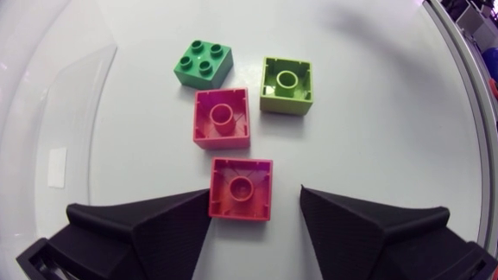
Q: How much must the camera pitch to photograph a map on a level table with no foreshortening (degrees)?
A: 16°
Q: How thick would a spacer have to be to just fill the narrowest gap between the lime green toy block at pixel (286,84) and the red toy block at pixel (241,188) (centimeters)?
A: 3.4 cm
